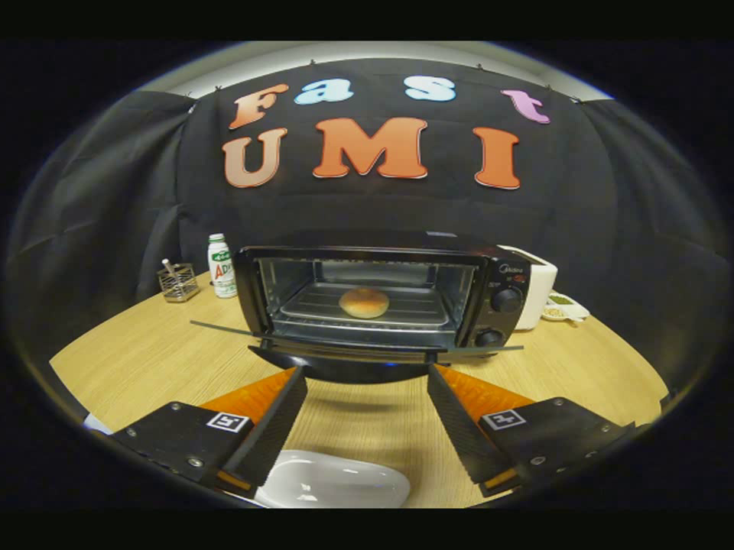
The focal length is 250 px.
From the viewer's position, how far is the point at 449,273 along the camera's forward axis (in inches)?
14.10

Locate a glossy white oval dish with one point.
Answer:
(330, 483)

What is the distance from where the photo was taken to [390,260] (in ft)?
0.888

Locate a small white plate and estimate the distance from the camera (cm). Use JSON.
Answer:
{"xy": [565, 308], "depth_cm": 46.1}

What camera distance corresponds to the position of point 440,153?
0.696 metres

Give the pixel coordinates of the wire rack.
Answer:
(422, 312)

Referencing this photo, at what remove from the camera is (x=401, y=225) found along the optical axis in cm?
80.1

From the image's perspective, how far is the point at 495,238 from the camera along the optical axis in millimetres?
764

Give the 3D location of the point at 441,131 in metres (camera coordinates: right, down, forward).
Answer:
(0.242, -0.546, 0.665)

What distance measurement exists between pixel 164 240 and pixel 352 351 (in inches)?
40.57

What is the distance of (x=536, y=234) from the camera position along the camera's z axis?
2.396 feet

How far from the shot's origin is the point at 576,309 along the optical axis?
45.0 cm

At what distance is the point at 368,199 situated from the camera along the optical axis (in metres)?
0.786

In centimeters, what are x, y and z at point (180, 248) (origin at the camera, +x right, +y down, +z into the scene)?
(-83.1, -14.6, 88.6)

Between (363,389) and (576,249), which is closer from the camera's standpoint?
(363,389)

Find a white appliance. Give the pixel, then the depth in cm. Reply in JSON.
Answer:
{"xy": [537, 287], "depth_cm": 34.8}

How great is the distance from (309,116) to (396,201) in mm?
483

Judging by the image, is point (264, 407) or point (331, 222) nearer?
point (264, 407)

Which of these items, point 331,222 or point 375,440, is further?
point 331,222

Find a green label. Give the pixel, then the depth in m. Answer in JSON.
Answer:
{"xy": [222, 266], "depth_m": 0.510}

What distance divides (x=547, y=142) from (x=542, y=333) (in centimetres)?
79.8

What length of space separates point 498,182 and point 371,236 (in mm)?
614

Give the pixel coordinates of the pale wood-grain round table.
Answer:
(138, 359)
